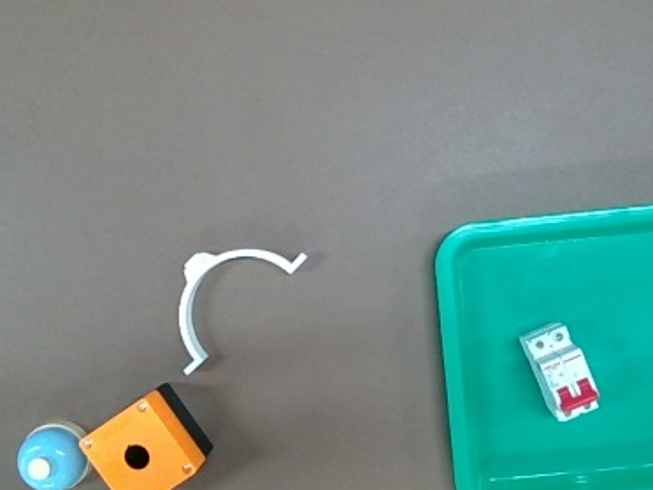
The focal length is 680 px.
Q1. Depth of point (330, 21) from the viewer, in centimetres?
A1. Approximately 60.4 centimetres.

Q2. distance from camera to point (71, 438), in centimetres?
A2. 60.0 centimetres.

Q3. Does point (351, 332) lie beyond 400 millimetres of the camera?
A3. yes

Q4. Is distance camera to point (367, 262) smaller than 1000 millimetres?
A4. yes

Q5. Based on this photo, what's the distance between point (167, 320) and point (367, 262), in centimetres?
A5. Roughly 19.0 centimetres.

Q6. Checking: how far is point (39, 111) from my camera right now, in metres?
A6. 0.630 metres, roughly.

